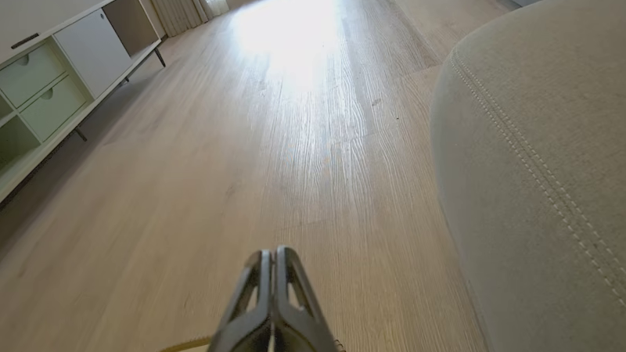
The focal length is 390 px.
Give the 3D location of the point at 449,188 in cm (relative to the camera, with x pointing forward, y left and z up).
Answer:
(48.3, -16.2, -1.5)

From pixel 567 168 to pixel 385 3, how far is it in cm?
183.0

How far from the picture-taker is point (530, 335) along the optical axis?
271 millimetres

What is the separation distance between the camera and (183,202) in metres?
1.08

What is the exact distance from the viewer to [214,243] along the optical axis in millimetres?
880

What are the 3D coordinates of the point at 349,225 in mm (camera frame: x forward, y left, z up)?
(788, -72, -101)

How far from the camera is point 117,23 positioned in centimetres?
205.5

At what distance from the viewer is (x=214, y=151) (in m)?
1.27

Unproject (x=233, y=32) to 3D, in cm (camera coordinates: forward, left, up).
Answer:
(259.2, 52.8, 95.4)

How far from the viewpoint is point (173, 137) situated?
1.49 m

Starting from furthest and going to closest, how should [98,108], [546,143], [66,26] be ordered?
[98,108] → [66,26] → [546,143]

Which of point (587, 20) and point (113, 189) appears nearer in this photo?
point (587, 20)

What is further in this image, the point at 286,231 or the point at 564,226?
the point at 286,231

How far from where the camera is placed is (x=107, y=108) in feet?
7.23

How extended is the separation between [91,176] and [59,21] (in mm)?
1160

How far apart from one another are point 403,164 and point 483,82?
511 mm

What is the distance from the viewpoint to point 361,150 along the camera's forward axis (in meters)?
0.99

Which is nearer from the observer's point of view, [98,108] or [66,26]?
[66,26]

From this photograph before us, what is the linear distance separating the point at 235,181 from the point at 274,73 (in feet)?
2.48

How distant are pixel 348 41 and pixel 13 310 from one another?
1505 millimetres

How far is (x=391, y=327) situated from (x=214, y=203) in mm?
596

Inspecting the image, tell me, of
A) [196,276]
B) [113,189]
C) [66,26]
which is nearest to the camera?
[196,276]

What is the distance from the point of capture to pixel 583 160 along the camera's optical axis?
25.4 cm
